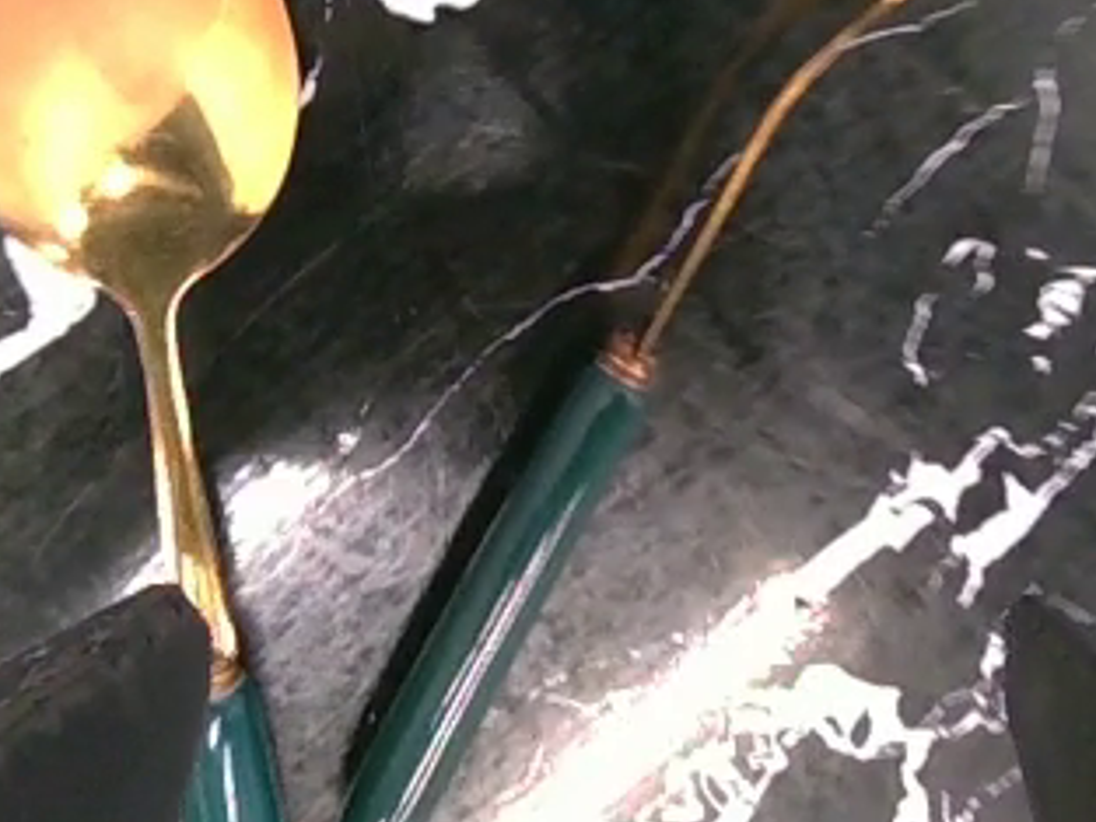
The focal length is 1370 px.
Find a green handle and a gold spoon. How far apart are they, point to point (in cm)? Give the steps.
Green handle: at (421, 736), depth: about 19.7 cm
Gold spoon: at (110, 54), depth: about 15.7 cm
Gap across the image: about 9.2 cm
Depth gap = 19.7 - 15.7 = 4.0 cm
Straight-line distance = sqrt(gap across the image^2 + depth gap^2) = sqrt(9.2^2 + 4.0^2) = 10.0 cm
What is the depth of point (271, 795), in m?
0.19
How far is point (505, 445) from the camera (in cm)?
19.5
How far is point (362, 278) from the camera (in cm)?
18.1
